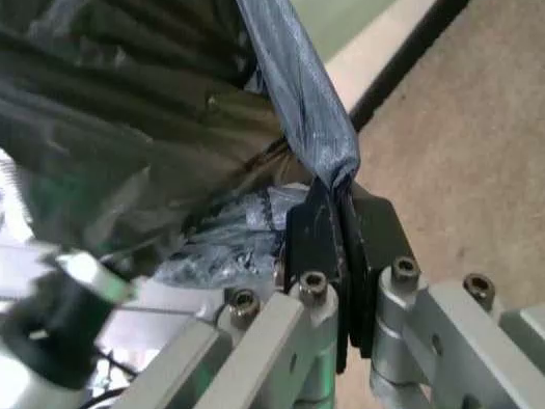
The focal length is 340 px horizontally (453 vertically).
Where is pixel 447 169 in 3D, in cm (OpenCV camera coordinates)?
(30.9, -4.6, 57.6)

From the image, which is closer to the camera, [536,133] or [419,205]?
[536,133]

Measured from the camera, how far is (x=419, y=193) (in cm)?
62.6

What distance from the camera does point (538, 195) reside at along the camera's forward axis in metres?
0.44

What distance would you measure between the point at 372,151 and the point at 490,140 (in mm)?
284

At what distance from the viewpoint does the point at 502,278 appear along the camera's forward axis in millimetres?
467

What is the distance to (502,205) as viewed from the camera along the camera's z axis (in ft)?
1.57

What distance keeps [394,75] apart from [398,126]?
8.1 cm

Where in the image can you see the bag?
(296, 94)

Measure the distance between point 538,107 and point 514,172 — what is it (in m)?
0.07

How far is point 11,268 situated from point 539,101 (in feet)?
4.62

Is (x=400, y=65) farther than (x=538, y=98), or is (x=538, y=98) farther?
(x=400, y=65)

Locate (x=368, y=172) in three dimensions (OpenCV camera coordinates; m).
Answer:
(0.219, -0.056, 0.767)

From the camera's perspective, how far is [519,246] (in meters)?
0.45

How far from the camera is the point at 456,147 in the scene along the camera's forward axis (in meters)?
0.57

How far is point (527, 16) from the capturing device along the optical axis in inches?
18.83

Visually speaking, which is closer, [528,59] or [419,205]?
[528,59]

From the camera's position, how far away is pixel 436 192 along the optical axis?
1.936ft
